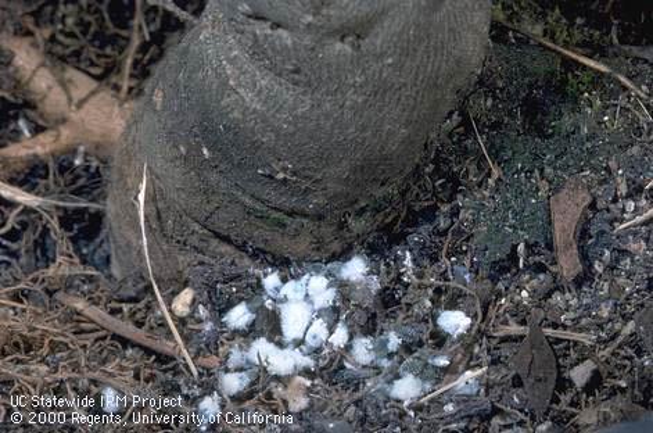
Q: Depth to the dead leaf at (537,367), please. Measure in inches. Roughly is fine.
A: 14 in
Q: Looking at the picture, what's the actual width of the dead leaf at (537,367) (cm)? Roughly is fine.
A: 1 cm
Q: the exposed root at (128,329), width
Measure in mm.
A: 4 mm
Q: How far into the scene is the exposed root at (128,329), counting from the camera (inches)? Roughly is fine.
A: 15 in
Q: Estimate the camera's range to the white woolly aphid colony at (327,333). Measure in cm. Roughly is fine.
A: 38 cm
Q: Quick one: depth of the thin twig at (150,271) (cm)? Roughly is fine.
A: 39 cm
